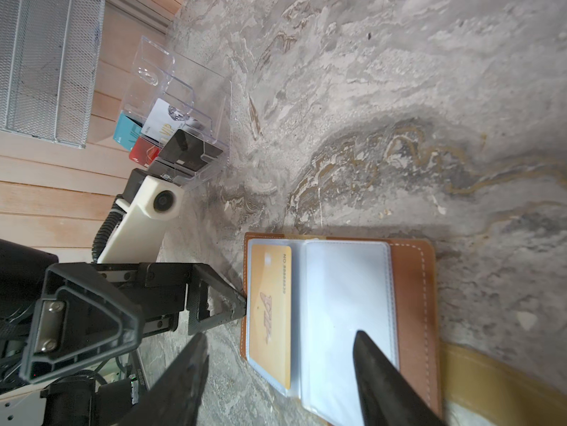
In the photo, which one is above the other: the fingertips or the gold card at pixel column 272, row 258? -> The gold card at pixel column 272, row 258.
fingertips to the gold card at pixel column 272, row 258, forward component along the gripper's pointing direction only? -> Approximately 8cm.
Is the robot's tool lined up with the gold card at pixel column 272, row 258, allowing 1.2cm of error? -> No
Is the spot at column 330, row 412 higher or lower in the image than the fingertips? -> Lower.
